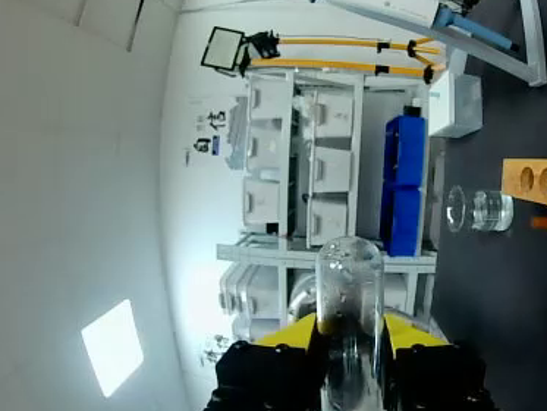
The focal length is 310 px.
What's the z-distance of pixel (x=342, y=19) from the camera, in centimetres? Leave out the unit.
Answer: 214.7
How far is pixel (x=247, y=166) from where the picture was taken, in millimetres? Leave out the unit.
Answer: 1955
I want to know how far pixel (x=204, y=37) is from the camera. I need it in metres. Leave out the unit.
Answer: 2.459
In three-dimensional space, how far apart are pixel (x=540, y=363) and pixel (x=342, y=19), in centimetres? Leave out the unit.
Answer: 257.6
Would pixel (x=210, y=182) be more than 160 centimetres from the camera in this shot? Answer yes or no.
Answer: Yes
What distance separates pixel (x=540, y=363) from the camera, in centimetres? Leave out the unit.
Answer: 21.7
